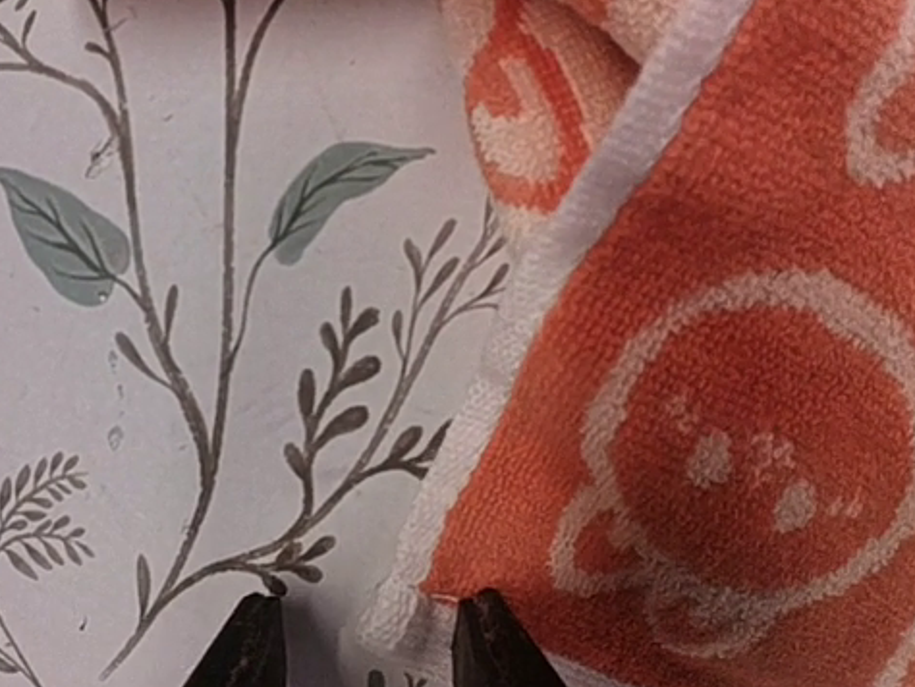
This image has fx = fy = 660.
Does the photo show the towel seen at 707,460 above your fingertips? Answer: yes
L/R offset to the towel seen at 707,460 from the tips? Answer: right: 4.2 cm
